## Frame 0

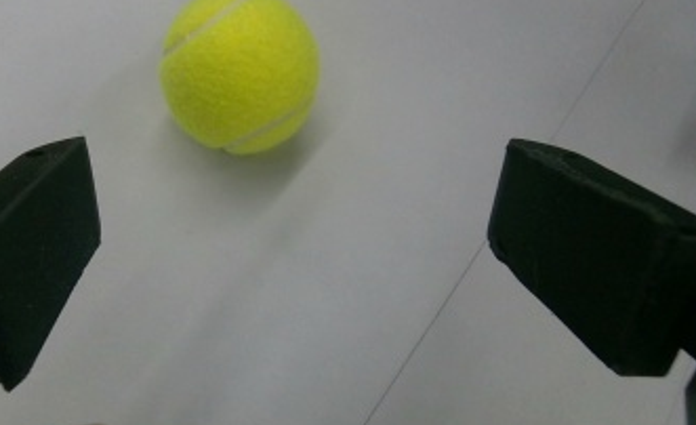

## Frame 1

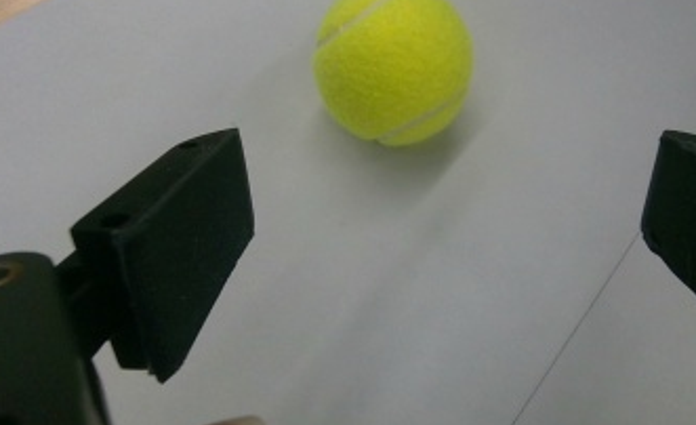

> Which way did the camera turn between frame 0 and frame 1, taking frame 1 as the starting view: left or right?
Right.
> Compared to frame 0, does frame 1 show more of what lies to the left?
Yes.
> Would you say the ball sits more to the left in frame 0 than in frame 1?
Yes.
